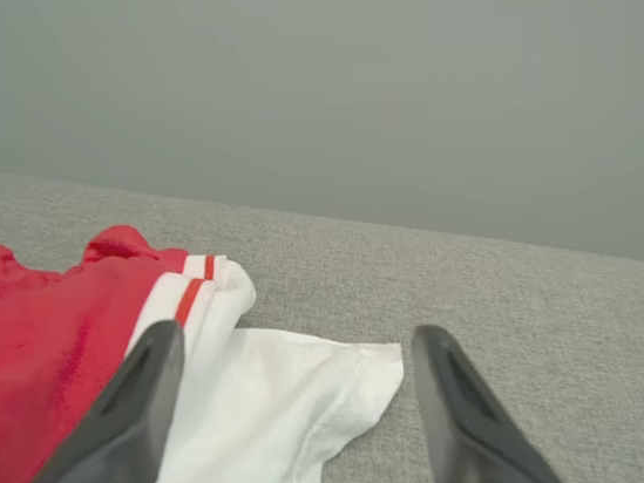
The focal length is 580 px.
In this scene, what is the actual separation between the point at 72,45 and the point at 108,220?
29.2cm

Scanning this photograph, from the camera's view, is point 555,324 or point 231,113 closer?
point 555,324

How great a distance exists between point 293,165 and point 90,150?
203 millimetres

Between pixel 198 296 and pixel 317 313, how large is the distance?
0.276ft

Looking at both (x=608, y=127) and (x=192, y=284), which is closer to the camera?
(x=192, y=284)

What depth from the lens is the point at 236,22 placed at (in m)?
0.495

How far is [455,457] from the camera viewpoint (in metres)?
0.084

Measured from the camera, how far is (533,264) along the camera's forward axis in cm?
33.6

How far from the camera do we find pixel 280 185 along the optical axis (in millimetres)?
568

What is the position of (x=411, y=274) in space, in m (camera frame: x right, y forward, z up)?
(0.045, 0.298, -0.018)

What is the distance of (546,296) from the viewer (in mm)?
300

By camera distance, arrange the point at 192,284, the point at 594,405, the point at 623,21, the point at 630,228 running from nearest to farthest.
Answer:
the point at 192,284 < the point at 594,405 < the point at 623,21 < the point at 630,228

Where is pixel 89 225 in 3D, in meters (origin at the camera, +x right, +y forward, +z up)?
(-0.120, 0.290, 0.008)

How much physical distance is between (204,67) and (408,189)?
21.8cm

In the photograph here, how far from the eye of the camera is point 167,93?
0.529m

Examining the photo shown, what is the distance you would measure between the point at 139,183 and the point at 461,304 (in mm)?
401

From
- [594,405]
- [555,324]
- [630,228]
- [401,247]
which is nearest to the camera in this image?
[594,405]

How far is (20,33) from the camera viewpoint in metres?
0.509

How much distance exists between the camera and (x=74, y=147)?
1.848 feet

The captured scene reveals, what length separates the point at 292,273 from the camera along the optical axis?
278mm

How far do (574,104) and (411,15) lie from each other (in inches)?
6.26

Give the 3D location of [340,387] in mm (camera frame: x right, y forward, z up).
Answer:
(6, 190, -49)
